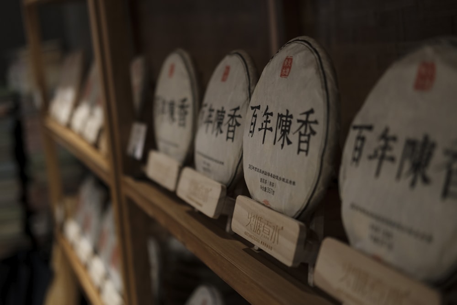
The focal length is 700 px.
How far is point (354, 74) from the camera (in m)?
1.311
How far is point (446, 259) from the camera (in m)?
0.562
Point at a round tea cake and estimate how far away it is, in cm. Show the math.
Pixel: (292, 129)
Opposite edges: (283, 213), (303, 36)
Size in the image = √((303 - 283)² + (213 - 36)²) = 178 px
Actual size ≈ 18.2 cm
Depth = focal length × actual size / size in the image = 700 × 18.2 / 178 = 71.6 cm
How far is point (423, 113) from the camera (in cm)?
58.5
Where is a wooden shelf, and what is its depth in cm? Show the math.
Pixel: (79, 149)
Opposite edges: (45, 119), (109, 179)
Size in the image = √((109 - 45)² + (179 - 119)²) = 88 px
Actual size ≈ 19.3 cm
Depth = focal length × actual size / size in the image = 700 × 19.3 / 88 = 153.5 cm
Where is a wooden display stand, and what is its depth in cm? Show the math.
Pixel: (273, 232)
Opposite edges: (234, 209), (315, 258)
Size in the image = √((315 - 234)² + (258 - 209)²) = 95 px
Actual size ≈ 9.5 cm
Depth = focal length × actual size / size in the image = 700 × 9.5 / 95 = 70.0 cm
